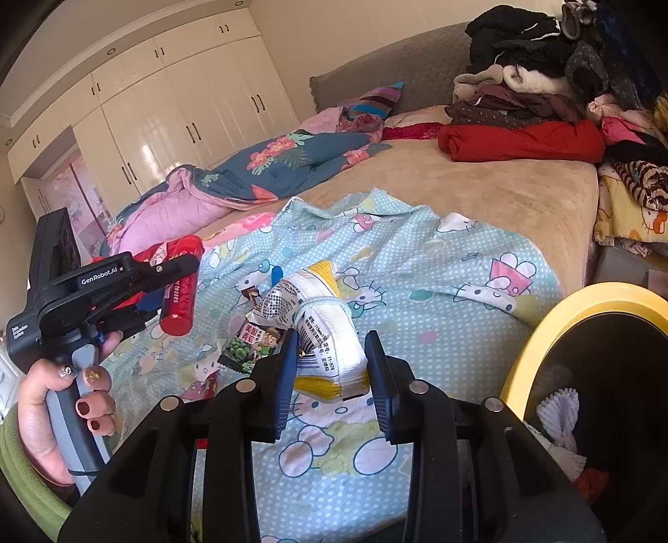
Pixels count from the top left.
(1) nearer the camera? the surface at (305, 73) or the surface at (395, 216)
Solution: surface at (395, 216)
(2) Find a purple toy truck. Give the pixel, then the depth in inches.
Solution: not in the image
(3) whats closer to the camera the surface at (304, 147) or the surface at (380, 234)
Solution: surface at (380, 234)
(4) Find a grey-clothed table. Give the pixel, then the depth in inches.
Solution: grey-clothed table not visible
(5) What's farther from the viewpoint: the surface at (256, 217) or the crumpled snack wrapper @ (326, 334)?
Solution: surface at (256, 217)
